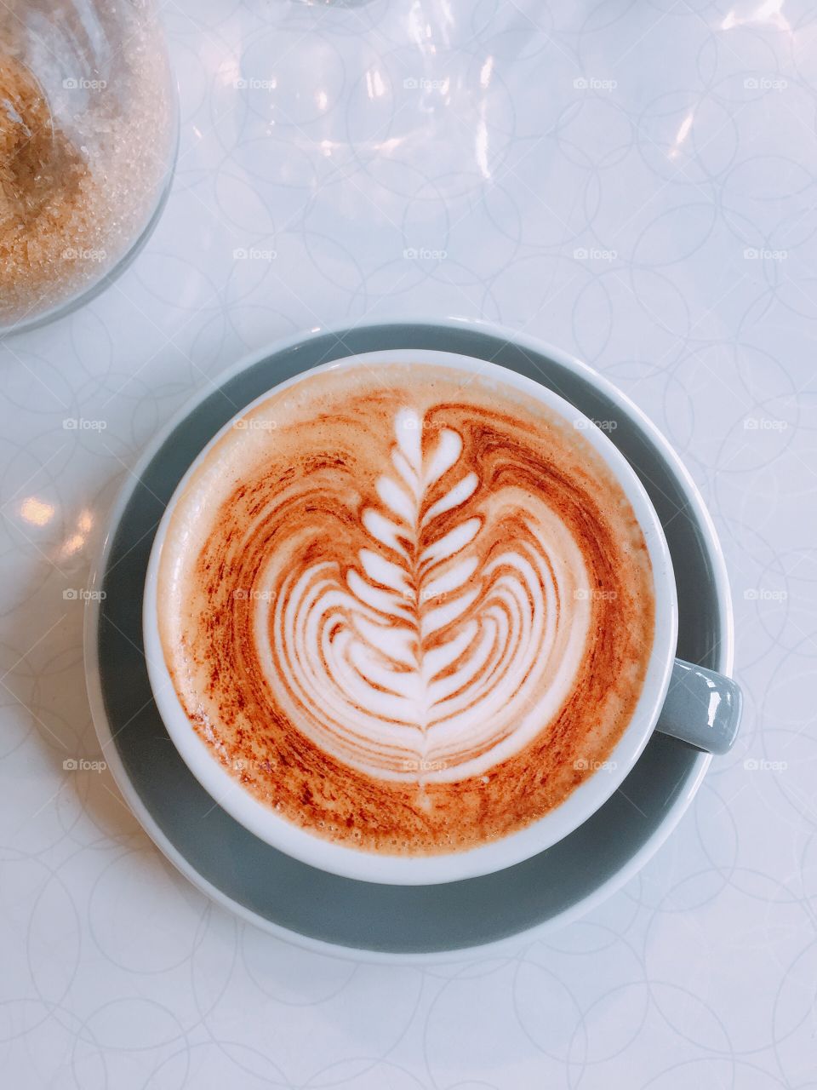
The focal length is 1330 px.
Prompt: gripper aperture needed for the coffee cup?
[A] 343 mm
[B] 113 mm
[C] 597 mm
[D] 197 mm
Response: B

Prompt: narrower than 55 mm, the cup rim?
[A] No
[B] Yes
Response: A

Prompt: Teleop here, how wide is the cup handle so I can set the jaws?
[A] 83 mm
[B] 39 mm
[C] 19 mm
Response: C

